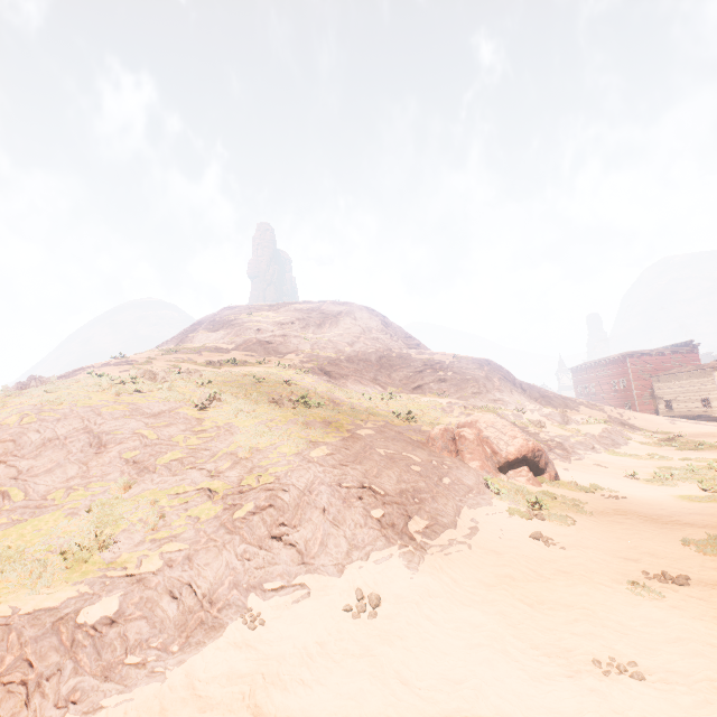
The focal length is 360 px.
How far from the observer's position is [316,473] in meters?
10.1

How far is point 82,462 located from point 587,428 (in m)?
32.1

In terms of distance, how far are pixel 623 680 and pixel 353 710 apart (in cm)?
369

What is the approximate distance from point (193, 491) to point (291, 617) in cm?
404

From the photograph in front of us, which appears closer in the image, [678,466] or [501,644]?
[501,644]

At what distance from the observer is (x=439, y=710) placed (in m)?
4.63

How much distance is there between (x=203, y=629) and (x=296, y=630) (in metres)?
1.56

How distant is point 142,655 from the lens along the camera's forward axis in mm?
5438

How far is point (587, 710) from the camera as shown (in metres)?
4.46

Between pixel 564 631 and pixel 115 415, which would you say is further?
pixel 115 415

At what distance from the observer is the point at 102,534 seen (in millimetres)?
6914

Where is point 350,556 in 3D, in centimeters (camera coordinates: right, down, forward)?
(-19, 445, 806)

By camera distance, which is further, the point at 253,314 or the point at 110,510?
the point at 253,314

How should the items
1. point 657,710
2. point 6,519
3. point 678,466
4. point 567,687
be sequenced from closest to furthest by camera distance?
point 657,710 < point 567,687 < point 6,519 < point 678,466

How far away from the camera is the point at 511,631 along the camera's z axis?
6121 millimetres

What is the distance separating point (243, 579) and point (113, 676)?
2.33 metres

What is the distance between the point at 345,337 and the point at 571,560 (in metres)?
35.3

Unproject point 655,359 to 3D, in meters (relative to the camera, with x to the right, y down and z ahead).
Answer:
(49.13, 0.09, 59.22)

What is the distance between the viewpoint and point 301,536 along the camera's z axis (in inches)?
324

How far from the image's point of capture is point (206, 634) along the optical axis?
6.00 meters

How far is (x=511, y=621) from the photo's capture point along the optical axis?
252 inches

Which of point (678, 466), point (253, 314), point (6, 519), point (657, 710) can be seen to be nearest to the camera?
point (657, 710)

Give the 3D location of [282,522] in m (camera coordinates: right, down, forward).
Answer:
(-1.76, 3.82, 8.34)
